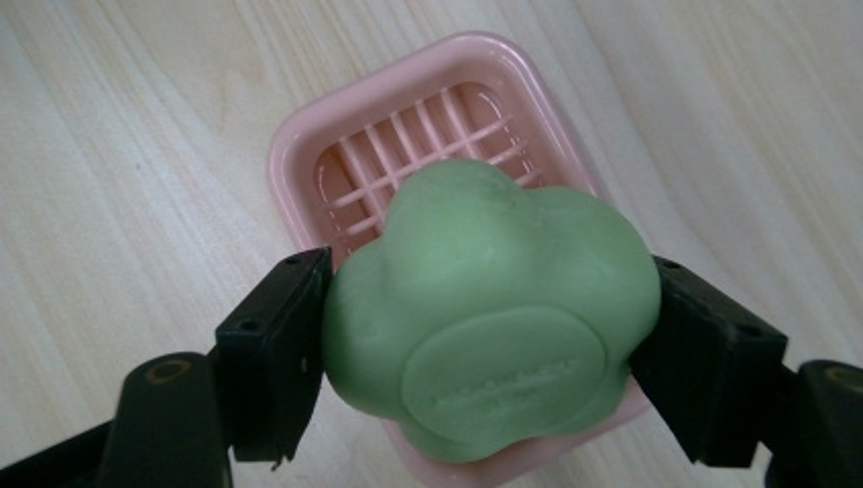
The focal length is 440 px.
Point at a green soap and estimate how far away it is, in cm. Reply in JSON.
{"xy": [493, 310], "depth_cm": 6.7}
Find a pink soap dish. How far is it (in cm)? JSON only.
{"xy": [456, 102], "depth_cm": 13.3}
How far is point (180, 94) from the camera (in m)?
0.160
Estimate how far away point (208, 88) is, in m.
0.160
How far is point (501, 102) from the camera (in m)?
0.131
